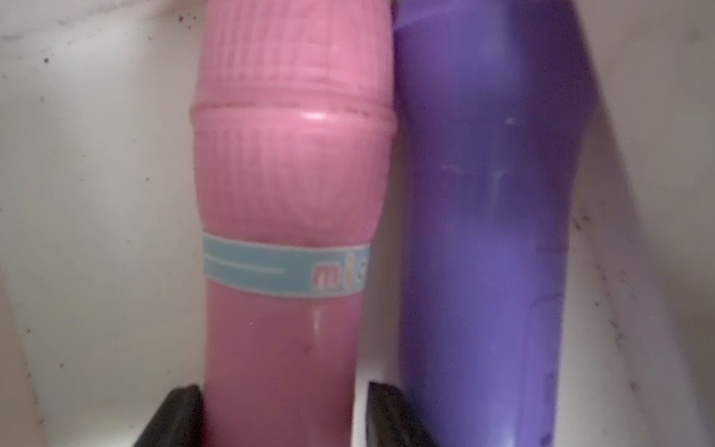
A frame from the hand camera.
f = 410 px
Range to the pink microphone at 291,125? (in meters) Number only.

0.069

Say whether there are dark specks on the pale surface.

Yes, there are.

Please compute the straight-line distance between the purple microphone at 490,188 and the pink microphone at 291,125. (in meters) Number only.

0.039

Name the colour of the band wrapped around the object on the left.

Light blue

What's the length of the vector from the spot at 166,71 to the spot at 460,34? (in meters) Number only.

0.071

how far the spot at 562,169 from the spot at 188,160
(in meters) Number only.

0.083

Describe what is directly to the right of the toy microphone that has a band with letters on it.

A purple microphone-shaped object is directly to its right.

